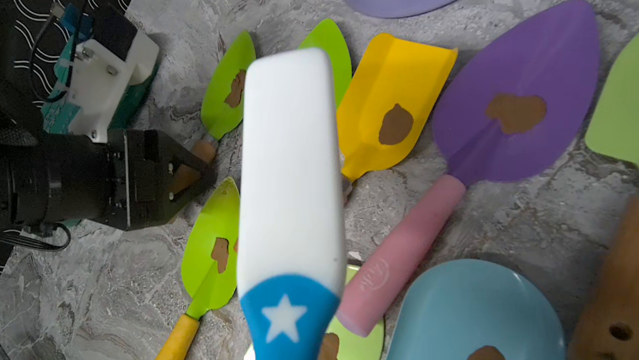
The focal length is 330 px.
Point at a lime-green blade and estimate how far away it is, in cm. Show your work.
Position in the image: (222, 105)
Opposite edges: (216, 138), (238, 35)
Size in pixels = √((238 − 216)² + (138 − 35)²) = 105 px
True size ≈ 11.2 cm
Distance = focal length × true size ÷ size in pixels = 330 × 11.2 ÷ 105 = 35.2 cm
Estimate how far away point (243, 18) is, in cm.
38.1
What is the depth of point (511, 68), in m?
0.201
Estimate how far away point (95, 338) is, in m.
0.340
